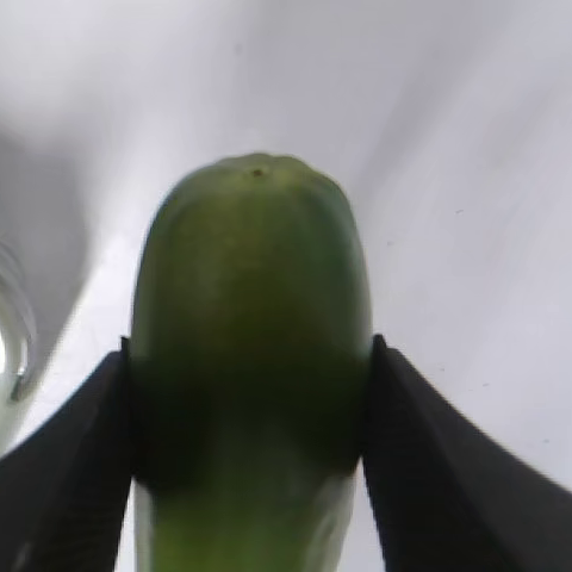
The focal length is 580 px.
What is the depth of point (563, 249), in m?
0.191
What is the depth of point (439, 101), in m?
0.168
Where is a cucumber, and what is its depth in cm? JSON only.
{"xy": [252, 334], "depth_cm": 8.4}
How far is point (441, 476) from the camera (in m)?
0.076
